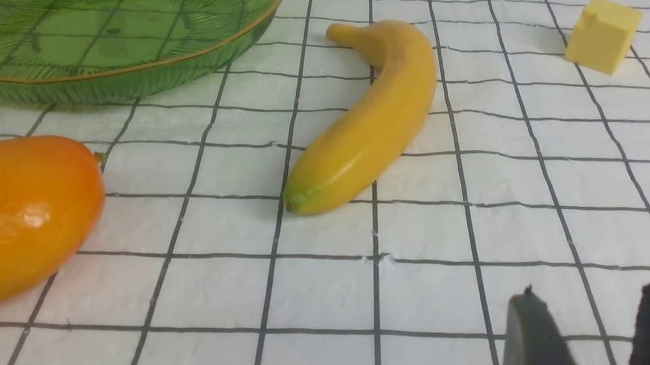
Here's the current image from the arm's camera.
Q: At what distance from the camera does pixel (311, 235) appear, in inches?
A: approx. 11.4 in
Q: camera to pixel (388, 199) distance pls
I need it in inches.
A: approx. 12.1 in
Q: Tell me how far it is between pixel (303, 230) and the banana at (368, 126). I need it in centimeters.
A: approx. 6.4 cm
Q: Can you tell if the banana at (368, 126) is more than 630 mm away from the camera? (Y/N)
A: N
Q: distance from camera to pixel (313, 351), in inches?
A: approx. 9.5 in
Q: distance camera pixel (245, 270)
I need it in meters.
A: approx. 0.274 m
